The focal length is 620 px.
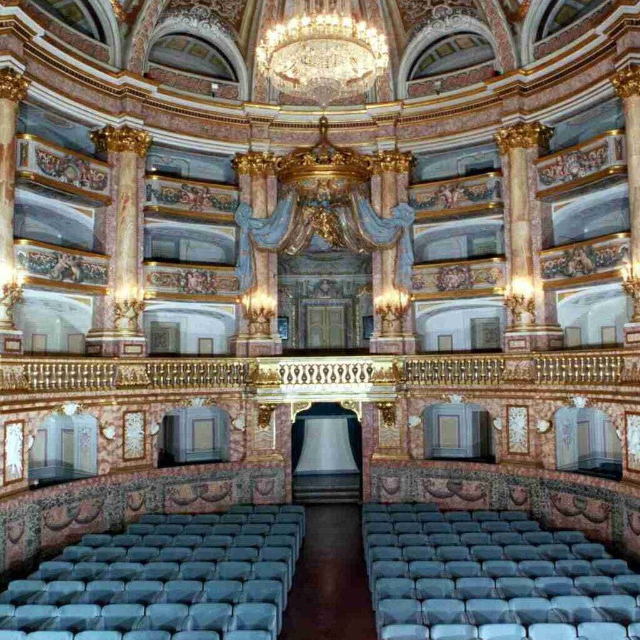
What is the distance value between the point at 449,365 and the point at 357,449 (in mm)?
4305

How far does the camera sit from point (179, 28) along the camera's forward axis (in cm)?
1819

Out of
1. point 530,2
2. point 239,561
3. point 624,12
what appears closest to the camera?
point 239,561

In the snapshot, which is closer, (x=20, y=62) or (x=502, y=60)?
(x=20, y=62)

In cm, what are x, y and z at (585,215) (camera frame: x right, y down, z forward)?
(733, -287, 1712)

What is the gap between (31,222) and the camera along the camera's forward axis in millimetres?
16547

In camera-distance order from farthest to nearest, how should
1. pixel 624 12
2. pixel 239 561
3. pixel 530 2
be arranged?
pixel 530 2
pixel 624 12
pixel 239 561

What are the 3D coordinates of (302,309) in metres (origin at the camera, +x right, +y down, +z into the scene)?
(-0.58, -0.37, 21.00)

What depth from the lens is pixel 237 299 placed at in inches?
726

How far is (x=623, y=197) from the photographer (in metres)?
15.3

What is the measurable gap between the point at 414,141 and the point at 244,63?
5773 mm

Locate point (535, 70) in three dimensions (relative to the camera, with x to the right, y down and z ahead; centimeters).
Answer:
(570, -661, 1642)

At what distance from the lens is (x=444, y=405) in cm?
1955

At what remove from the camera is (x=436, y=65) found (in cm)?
1944

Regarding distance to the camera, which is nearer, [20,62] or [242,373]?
[20,62]

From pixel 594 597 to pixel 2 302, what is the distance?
12.4 meters

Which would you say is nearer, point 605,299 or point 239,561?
point 239,561

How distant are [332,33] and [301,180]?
5287 millimetres

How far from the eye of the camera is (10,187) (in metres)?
13.6

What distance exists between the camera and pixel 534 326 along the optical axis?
16.4m

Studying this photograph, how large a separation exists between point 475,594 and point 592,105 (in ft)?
40.4

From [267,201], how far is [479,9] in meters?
8.19

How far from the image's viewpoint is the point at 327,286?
2108 cm
